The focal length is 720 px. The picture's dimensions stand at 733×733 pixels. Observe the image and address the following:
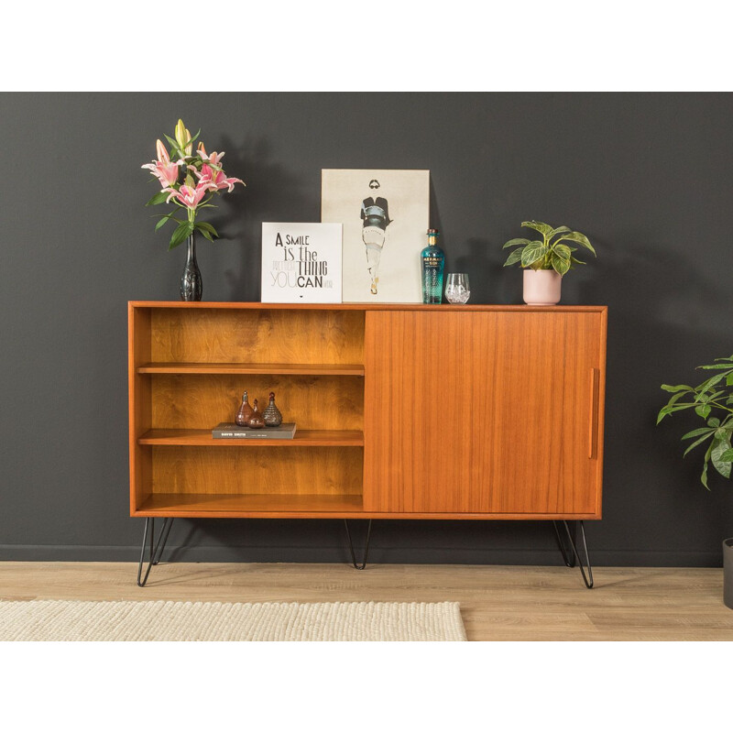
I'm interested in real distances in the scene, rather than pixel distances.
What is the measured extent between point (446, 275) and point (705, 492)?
1631mm

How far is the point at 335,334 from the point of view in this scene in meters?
3.43

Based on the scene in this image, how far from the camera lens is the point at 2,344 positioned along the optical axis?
11.3 ft

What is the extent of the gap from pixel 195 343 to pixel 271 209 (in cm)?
73

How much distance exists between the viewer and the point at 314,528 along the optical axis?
137 inches

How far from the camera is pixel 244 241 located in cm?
340

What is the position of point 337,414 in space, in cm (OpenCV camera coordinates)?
(-14, 23, 345)

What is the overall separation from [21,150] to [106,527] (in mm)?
1837

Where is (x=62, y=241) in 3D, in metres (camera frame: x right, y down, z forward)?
(-1.44, -0.59, 3.40)

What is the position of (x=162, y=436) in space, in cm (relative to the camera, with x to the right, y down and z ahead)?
(-93, 32, 326)

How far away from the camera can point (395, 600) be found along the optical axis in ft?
10.1

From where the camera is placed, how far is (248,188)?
3.39m

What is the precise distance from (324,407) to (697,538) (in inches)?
75.0

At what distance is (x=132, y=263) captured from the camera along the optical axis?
3.40m

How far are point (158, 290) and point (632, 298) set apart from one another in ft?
7.38

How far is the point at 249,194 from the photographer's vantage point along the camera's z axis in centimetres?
340

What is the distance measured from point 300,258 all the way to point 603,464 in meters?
1.73

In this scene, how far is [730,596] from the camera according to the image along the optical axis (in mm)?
3039
